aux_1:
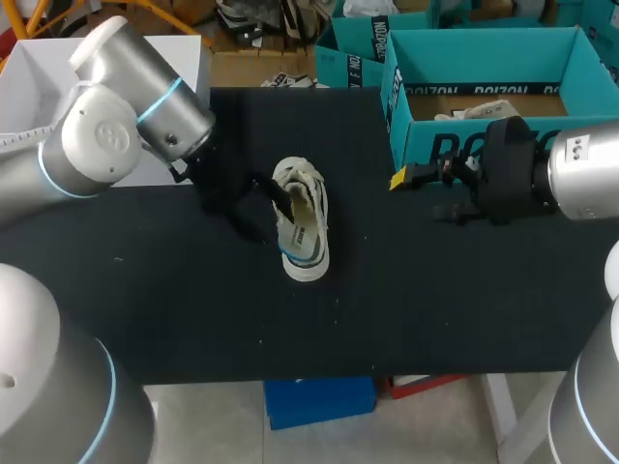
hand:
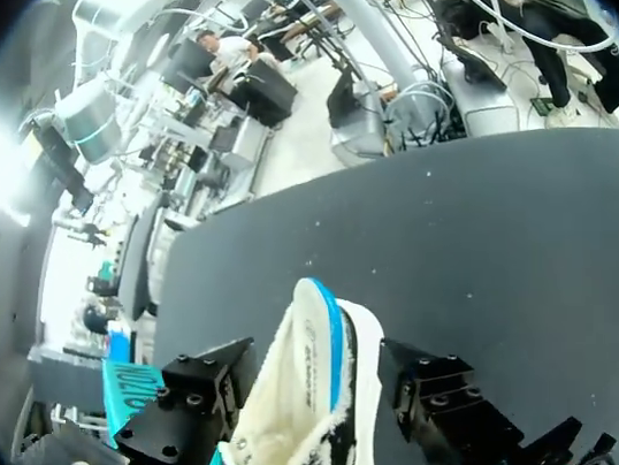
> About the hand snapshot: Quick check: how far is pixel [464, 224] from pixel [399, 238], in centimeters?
5.7
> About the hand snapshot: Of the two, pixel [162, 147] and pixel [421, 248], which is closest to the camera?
pixel [421, 248]
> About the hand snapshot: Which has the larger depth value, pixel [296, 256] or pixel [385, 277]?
pixel [296, 256]
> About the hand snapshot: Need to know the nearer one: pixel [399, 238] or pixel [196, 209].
pixel [399, 238]
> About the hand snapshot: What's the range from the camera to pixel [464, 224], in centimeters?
16.0
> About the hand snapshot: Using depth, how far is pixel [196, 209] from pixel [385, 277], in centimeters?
276.2
